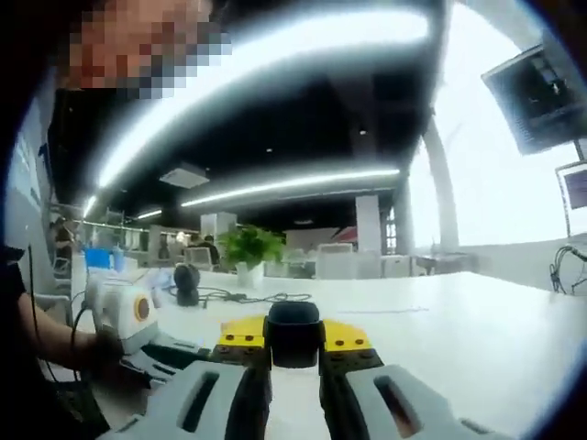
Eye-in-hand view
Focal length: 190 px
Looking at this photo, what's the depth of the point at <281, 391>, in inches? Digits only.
6.9

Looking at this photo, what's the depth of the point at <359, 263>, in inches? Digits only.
55.7

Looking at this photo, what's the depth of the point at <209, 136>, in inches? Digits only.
99.0

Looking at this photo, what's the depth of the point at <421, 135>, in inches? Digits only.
100.8

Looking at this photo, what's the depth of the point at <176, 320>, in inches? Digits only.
14.8

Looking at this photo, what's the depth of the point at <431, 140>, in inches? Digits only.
85.4

